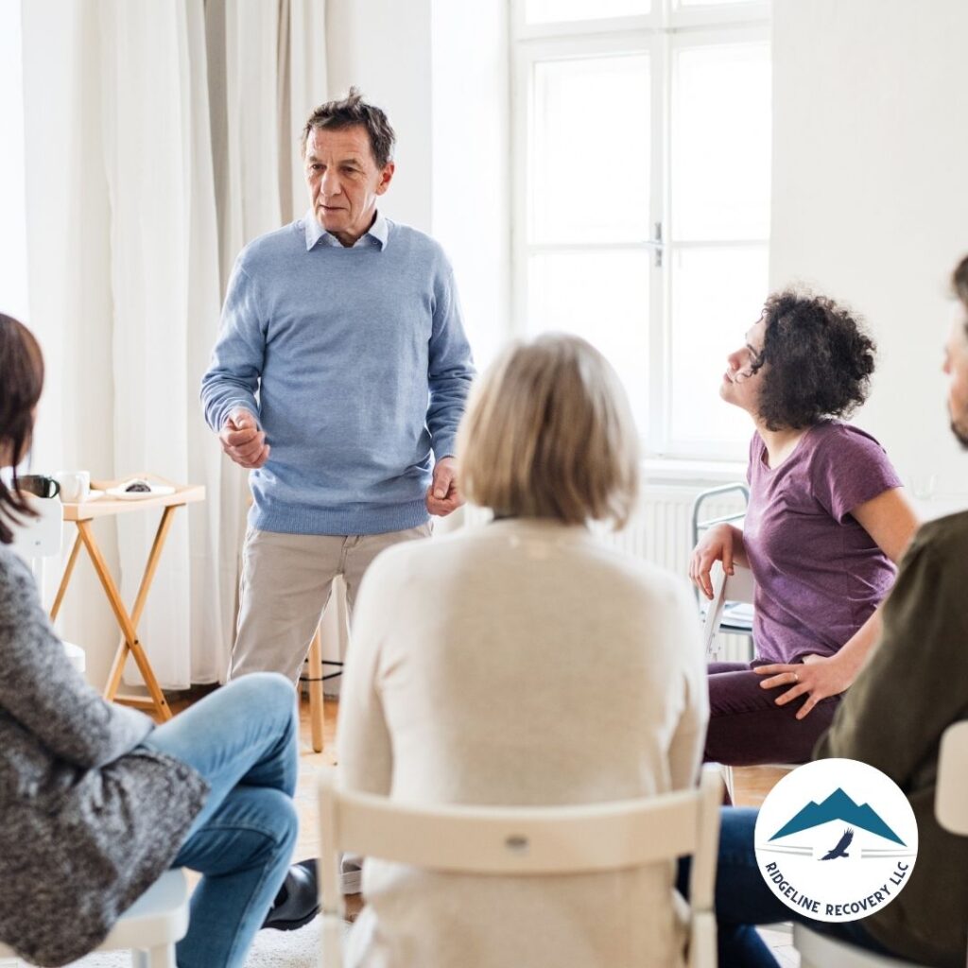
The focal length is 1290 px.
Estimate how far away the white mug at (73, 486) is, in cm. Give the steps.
Edges: (56, 478), (90, 478)
True size ≈ 9.3 cm
Size in the image = 90 - 56 = 34 px
Depth = focal length * true size / size in the image = 1290 * 9.3 / 34 = 352.9 cm
